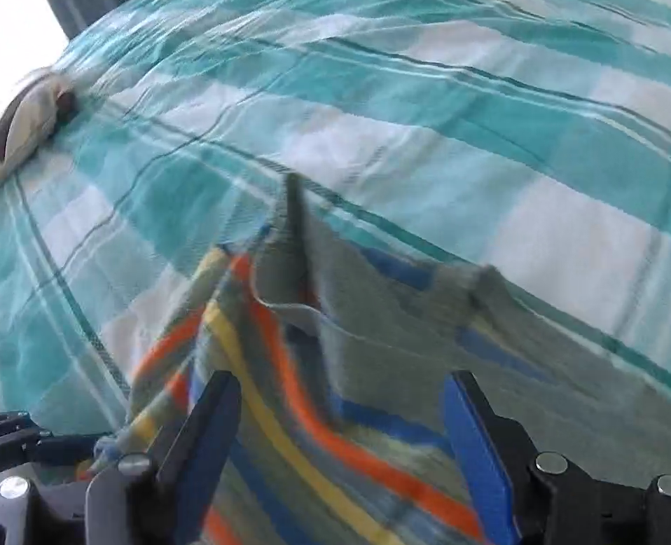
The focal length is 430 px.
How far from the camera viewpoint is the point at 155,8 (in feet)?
2.47

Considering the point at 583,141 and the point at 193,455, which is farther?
the point at 583,141

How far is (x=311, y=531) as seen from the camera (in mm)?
152

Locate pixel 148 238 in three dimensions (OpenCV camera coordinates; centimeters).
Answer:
(-13.5, -2.4, 28.9)

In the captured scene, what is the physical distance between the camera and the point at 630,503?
0.199ft

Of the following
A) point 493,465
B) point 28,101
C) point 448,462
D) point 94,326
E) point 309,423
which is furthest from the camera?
point 28,101

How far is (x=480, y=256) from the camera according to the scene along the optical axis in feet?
0.66

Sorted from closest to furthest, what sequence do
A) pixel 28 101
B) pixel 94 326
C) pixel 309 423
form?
1. pixel 309 423
2. pixel 94 326
3. pixel 28 101

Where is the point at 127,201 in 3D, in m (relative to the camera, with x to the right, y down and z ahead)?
(-0.169, -0.057, 0.317)

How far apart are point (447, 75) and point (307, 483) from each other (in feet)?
0.98

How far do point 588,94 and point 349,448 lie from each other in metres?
0.28

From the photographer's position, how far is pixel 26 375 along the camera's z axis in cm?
24.8

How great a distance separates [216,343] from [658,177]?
264 millimetres

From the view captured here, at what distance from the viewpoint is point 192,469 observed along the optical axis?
0.253 feet

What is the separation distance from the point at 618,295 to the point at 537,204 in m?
0.07

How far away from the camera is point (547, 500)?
0.06 meters

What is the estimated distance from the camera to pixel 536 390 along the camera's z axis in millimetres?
159

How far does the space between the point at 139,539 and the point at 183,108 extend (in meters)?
0.41

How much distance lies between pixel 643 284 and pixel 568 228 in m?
0.05

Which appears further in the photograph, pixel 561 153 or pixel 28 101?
pixel 28 101

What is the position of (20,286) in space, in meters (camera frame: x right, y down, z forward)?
(-0.276, 0.013, 0.305)

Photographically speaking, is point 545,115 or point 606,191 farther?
point 545,115

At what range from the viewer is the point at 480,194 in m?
0.22
